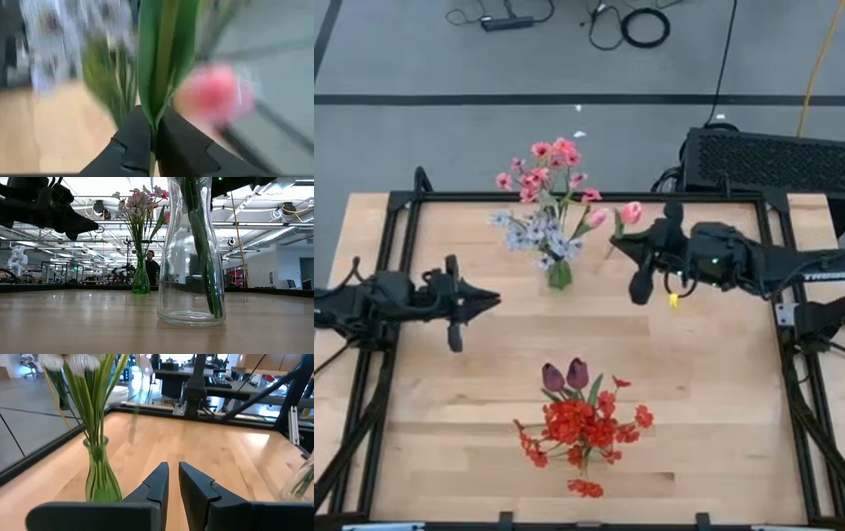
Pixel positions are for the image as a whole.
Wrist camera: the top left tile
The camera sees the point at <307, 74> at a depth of 8.5 feet.
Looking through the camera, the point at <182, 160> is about 0.2 feet away.
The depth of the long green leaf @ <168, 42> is 0.3 feet.
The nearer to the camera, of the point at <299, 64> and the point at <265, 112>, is the point at <265, 112>.
